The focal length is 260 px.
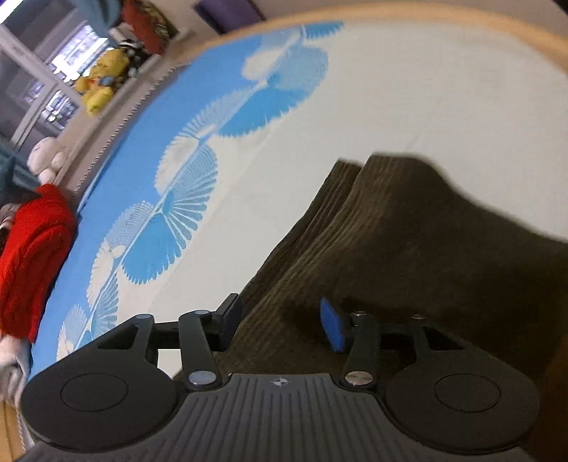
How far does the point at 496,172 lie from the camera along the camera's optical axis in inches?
6.63

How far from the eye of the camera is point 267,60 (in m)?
0.47

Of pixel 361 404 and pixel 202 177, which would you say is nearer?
pixel 361 404

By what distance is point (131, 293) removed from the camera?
371 mm

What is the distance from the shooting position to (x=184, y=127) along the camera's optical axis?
1.783 feet

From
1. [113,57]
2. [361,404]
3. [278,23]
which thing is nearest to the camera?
[361,404]

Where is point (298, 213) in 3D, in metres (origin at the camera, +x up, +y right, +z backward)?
(0.027, 0.018, -0.267)

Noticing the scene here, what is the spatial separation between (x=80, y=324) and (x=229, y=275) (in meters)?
0.45

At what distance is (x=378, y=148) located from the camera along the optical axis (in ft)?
0.81

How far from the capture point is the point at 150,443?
34mm

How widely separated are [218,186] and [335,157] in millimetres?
173

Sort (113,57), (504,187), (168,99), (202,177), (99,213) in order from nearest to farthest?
(504,187) < (202,177) < (99,213) < (168,99) < (113,57)

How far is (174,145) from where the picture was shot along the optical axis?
525 mm

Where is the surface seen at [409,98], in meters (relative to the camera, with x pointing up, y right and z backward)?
(0.162, 0.147, -0.248)

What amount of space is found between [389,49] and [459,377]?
1.378 feet

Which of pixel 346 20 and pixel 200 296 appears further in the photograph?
pixel 346 20

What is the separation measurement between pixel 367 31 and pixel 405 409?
0.51 m

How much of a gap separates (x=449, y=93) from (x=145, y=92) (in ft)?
4.25

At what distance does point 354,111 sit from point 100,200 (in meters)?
0.76

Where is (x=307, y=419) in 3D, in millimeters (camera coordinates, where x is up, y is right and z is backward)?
(-36, 5, -45)

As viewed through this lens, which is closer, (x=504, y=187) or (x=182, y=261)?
(x=504, y=187)

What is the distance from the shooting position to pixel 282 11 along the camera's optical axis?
32.34 inches

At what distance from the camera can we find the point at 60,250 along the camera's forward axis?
674 mm
